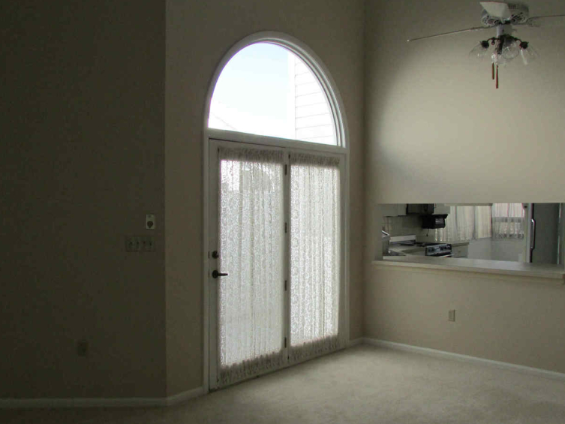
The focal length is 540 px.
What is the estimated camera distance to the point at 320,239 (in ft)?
17.2

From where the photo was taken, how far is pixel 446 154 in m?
5.16

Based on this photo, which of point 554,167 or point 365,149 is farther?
point 365,149

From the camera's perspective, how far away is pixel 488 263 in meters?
5.15

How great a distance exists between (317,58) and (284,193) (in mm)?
1423

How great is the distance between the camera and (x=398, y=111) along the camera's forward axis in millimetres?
5540

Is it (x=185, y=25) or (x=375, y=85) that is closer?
(x=185, y=25)

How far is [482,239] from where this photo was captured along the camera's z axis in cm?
865

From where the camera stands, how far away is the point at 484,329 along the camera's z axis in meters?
4.88

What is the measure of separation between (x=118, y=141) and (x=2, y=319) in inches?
60.0

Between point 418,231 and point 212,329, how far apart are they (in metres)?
4.33

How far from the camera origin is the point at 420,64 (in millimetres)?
5352

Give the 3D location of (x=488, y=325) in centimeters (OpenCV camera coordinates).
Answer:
(193, 106, 486)

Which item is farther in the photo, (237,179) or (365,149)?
(365,149)

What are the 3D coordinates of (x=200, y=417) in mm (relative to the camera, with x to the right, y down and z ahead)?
(-567, 1435, 3770)

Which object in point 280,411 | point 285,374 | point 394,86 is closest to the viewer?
point 280,411

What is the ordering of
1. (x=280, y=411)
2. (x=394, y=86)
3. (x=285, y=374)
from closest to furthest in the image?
(x=280, y=411) → (x=285, y=374) → (x=394, y=86)

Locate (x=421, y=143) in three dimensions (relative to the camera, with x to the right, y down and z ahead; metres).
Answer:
(1.41, -0.69, 5.35)

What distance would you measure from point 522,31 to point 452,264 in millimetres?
2251

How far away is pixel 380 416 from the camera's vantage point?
3.73 m

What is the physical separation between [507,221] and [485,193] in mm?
4143

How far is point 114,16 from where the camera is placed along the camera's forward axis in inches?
158

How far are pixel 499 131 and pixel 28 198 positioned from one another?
13.0 feet
